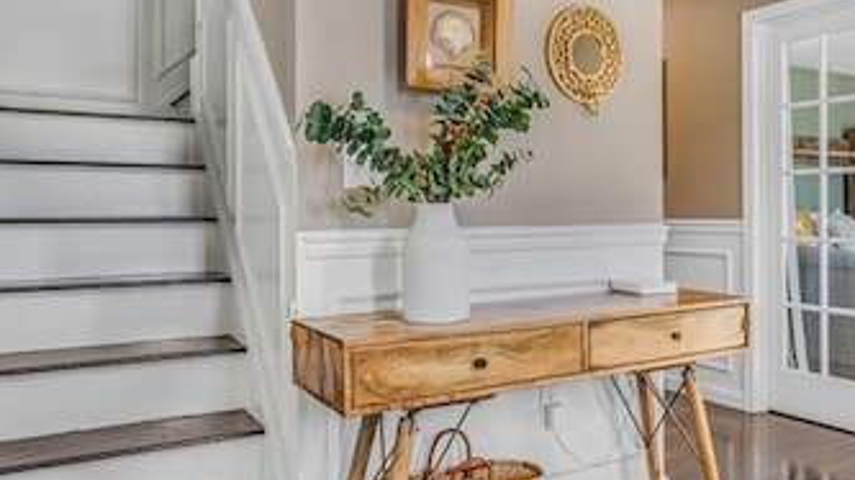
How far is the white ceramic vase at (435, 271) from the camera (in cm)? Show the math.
Opposite edges: (435, 203), (435, 324)
Physical size ≈ 31.5 cm
Size in pixels = 324 - 203 = 121 px
Focal length ≈ 790 px
Distance = focal length × physical size / size in pixels = 790 × 31.5 / 121 = 205.7 cm
